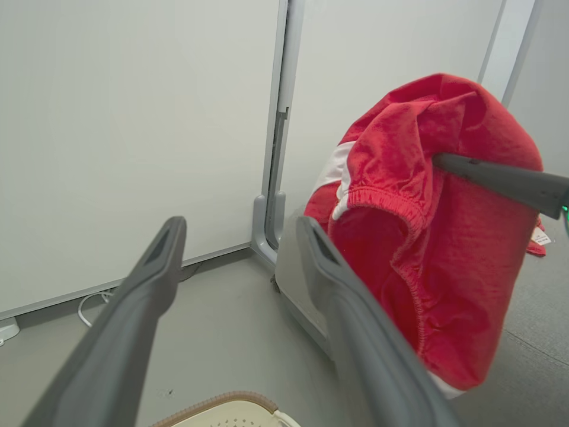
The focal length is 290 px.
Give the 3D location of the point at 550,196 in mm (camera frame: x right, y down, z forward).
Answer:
(148, -10, 173)

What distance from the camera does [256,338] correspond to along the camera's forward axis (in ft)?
2.31

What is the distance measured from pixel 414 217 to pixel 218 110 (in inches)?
23.59

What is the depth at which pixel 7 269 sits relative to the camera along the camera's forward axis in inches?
20.95

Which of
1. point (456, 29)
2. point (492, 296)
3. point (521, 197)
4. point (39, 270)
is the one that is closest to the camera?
point (521, 197)

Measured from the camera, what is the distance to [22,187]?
1.622 ft

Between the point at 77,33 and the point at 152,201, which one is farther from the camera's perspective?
the point at 152,201

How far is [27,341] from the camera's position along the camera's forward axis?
1.933ft

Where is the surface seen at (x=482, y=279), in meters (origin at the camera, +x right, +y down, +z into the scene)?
(0.134, 0.044, 0.210)

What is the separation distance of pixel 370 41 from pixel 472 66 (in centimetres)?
64.8

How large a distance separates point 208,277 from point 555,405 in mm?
757

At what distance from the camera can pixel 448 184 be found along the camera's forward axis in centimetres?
21.7

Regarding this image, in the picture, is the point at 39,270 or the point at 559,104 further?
the point at 559,104

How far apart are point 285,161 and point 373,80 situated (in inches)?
15.42

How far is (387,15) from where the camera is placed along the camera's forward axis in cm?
86.6

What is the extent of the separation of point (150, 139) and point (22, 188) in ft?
0.87

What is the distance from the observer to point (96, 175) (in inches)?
22.48

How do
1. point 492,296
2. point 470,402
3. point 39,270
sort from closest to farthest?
point 492,296 → point 470,402 → point 39,270

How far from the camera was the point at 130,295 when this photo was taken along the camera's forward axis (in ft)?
0.22

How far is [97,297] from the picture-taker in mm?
737

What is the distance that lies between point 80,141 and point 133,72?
17.4 cm

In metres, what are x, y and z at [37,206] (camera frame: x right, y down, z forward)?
(-0.498, -0.013, 0.524)

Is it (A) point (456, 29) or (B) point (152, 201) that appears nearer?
(B) point (152, 201)
